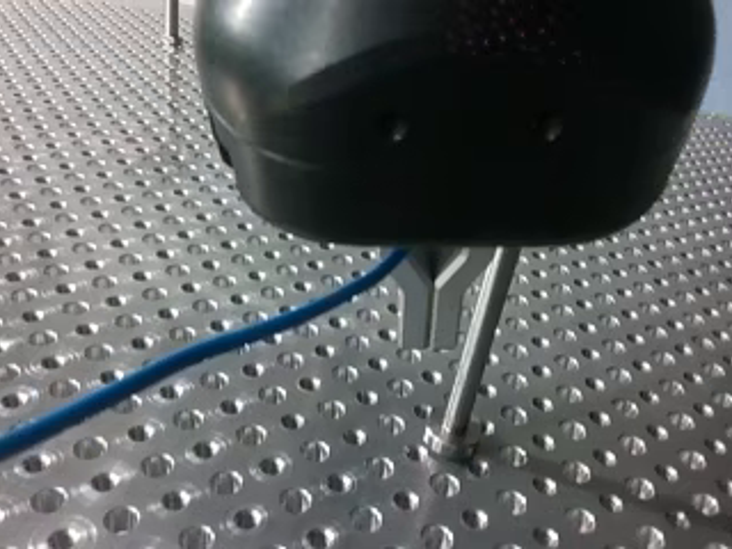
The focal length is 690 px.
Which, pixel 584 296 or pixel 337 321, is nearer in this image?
pixel 337 321

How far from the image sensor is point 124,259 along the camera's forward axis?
0.950 ft

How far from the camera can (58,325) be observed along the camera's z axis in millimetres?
243

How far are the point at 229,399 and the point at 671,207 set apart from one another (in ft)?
1.068

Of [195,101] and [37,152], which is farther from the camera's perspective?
[195,101]

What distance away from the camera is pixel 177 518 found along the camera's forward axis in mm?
179

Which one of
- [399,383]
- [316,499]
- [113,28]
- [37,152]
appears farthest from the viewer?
[113,28]

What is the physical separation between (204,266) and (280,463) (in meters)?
0.117

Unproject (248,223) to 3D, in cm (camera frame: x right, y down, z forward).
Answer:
(-5.6, -2.4, 33.0)

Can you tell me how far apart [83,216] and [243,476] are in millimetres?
170

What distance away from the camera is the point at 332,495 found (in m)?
0.193

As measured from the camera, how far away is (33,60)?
49.3 cm

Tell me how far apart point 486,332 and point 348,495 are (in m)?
0.060

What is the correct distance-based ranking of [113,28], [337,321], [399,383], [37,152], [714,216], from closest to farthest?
[399,383], [337,321], [37,152], [714,216], [113,28]

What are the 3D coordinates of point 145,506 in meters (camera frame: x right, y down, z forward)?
(-0.058, 0.061, 0.181)

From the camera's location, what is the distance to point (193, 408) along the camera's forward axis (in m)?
0.216

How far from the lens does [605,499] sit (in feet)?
0.686

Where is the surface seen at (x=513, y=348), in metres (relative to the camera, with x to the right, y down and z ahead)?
(0.058, 0.029, 0.273)

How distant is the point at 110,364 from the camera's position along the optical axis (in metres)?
0.228

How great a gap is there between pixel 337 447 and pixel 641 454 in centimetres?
10.4

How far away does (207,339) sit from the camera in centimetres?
24.3

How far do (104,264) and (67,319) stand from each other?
41mm

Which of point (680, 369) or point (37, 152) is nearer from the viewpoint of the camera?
point (680, 369)
